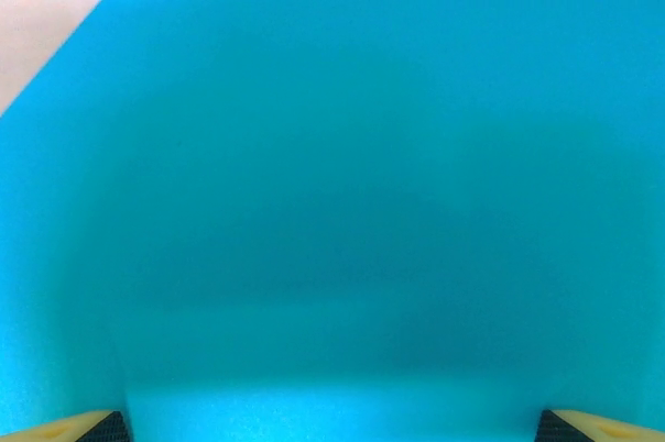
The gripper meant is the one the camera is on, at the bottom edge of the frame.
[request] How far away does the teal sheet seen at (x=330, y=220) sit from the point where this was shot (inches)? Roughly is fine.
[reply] roughly 3 in
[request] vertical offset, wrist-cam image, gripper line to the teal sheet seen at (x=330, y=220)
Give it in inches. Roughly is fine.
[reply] up: 2 in
